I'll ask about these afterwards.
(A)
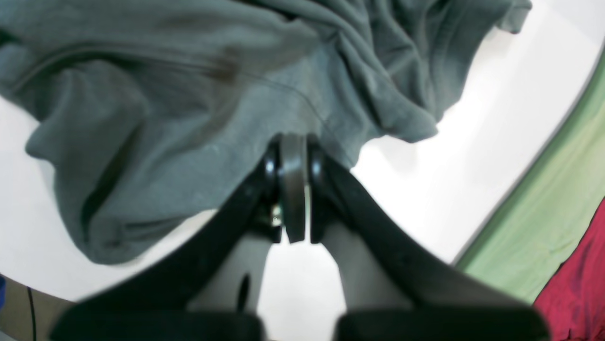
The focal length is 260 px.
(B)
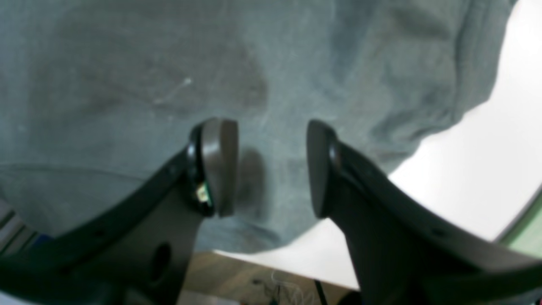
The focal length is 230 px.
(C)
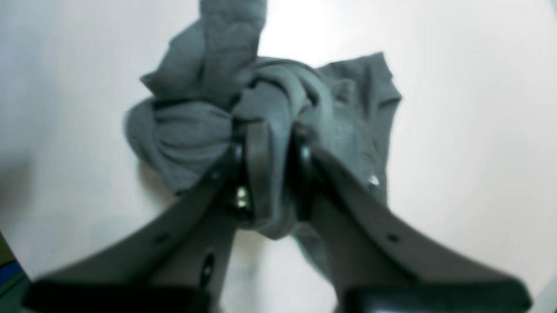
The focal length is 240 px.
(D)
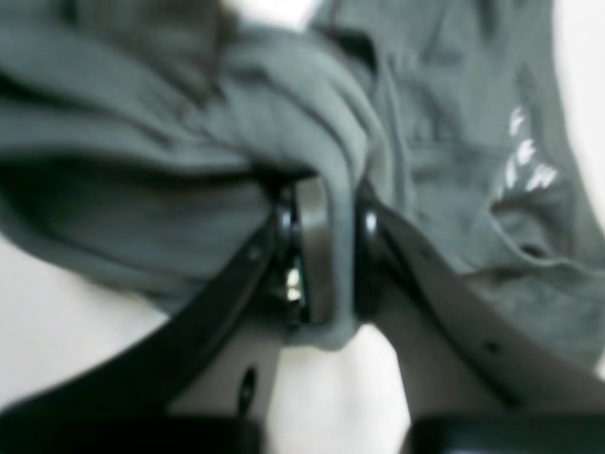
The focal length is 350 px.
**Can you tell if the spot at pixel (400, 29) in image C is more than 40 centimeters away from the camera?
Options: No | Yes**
No

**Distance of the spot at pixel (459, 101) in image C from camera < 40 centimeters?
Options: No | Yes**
Yes

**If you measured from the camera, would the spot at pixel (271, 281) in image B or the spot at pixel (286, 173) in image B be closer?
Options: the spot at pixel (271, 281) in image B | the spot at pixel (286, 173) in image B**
the spot at pixel (286, 173) in image B

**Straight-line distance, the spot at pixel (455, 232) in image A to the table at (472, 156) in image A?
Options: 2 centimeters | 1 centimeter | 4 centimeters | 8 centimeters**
8 centimeters

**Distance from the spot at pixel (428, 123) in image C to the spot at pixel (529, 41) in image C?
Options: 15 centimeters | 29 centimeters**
15 centimeters

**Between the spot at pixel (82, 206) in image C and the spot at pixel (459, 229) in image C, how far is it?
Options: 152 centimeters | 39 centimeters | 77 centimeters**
39 centimeters

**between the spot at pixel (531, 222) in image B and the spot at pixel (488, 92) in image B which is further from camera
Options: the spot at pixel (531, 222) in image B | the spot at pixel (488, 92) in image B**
the spot at pixel (531, 222) in image B

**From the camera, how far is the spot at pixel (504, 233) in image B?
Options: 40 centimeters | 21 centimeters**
21 centimeters

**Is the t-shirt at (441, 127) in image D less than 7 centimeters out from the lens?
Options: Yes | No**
No

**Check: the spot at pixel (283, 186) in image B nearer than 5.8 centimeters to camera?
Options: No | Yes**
No

